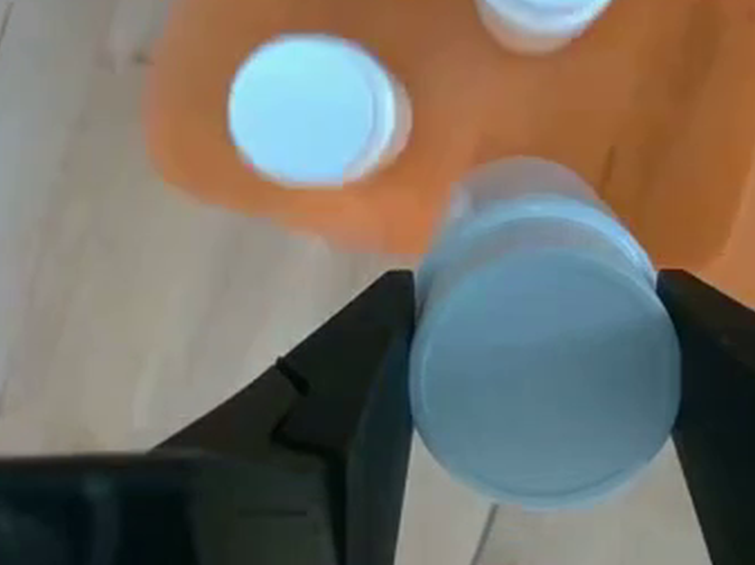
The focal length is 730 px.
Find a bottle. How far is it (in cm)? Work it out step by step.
Position in the image: (545, 364)
Endpoints: (415, 332), (675, 332)
Apparent size = 675 - 415 = 260 px
True size ≈ 3.2 cm
Depth = focal length · true size / apparent size = 730 · 3.2 / 260 = 9.0 cm
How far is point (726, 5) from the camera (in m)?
0.244
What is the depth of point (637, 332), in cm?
9.0
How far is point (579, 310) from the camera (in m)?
0.090
